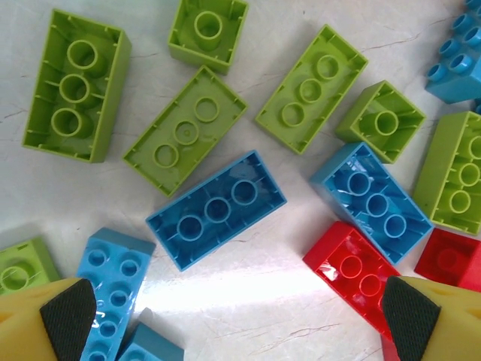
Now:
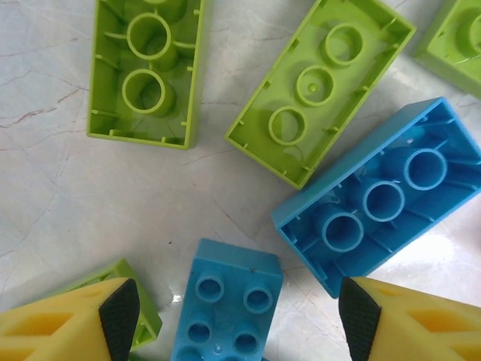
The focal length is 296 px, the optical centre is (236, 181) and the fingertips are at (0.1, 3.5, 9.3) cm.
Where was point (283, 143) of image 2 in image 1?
[161, 166]
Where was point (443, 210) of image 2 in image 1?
[253, 219]
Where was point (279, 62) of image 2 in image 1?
[161, 115]
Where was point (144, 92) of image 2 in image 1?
[70, 121]
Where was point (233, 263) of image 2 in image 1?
[117, 243]
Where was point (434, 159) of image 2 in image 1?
[250, 187]
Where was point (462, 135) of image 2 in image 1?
[267, 174]
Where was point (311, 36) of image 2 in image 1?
[186, 101]
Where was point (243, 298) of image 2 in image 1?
[120, 267]
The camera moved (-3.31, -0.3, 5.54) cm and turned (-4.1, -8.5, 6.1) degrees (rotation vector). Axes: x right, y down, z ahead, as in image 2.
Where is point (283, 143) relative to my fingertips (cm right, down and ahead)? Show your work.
Match in image 1: (161, 166)
Lens distortion: small
With the camera's turn undone = (161, 166) rotated by (4.1, 8.5, -6.1) degrees = (204, 151)
Parallax in x = 204 - 283 = -79 px
Pixels from centre = 204 - 236 = -32 px
Depth = (focal length * move right - pixels from centre * move ahead) / parallax = (296 * (-3.31) - (-32) * 5.54) / (-79) = (-979.76 - (-177.28)) / (-79) = -802.48 / (-79) = 10.2 cm
Right of the camera = (x - centre x) * depth / focal length = (283 - 236) * 10.2 / 296 = 1.6 cm
Down from the camera = (y - centre y) * depth / focal length = (143 - 181) * 10.2 / 296 = -1.3 cm
From the fingertips = (right, down, depth) - fingertips = (1.6, -1.3, 10.2) - (0.1, 3.5, 9.3) = (1.5, -4.8, 0.9) cm
Would closing now pinch that exact spot? no
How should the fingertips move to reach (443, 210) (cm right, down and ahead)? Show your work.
Match in image 1: (253, 219)
Lens distortion: small
With the camera's turn undone = (253, 219) rotated by (4.1, 8.5, -6.1) degrees = (300, 194)
Parallax in x = 300 - 443 = -143 px
Pixels from centre = 300 - 236 = 64 px
Depth = (focal length * move right - pixels from centre * move ahead) / parallax = (296 * (-3.31) - 64 * 5.54) / (-143) = (-979.76 - 354.56) / (-143) = -1334.32 / (-143) = 9.3 cm
Right of the camera = (x - centre x) * depth / focal length = (443 - 236) * 9.3 / 296 = 6.5 cm
Down from the camera = (y - centre y) * depth / focal length = (210 - 181) * 9.3 / 296 = 0.9 cm
From the fingertips = (right, down, depth) - fingertips = (6.5, 0.9, 9.3) - (0.1, 3.5, 9.3) = (6.4, -2.6, 0.0) cm
Would closing now pinch that exact spot? no
